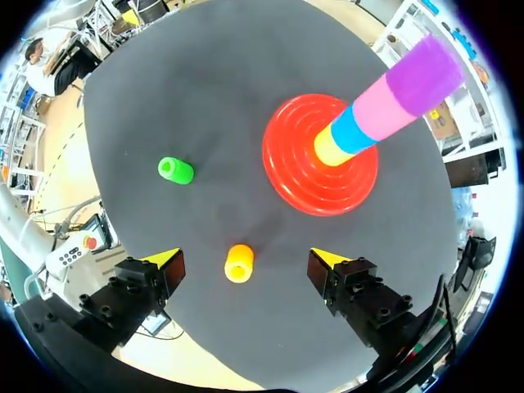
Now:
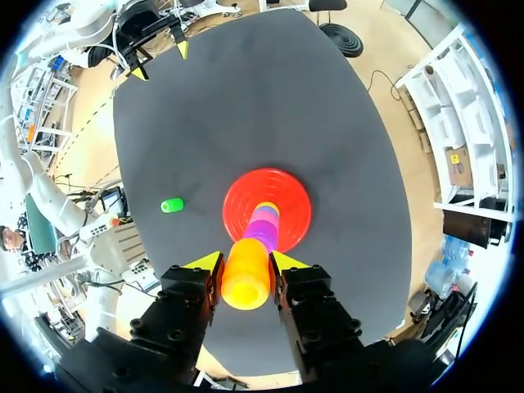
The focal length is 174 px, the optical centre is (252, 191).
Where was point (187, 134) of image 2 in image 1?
[185, 81]
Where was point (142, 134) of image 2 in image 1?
[120, 104]
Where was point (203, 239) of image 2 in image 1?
[235, 219]
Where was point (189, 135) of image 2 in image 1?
[188, 81]
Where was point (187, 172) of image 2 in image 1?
[190, 122]
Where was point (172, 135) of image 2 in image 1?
[163, 89]
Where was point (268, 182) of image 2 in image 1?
[317, 104]
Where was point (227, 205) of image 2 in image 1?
[270, 142]
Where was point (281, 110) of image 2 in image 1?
[296, 47]
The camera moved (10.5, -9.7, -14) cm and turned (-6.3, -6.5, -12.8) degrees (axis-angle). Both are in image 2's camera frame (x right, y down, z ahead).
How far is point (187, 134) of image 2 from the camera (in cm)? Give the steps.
Match in image 1: (185, 81)
Lens distortion: too large to triangulate
Estimated depth ≈ 35.5 cm
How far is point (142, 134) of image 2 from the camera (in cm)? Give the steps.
Match in image 1: (120, 104)
Lens distortion: too large to triangulate
Estimated depth ≈ 37.4 cm
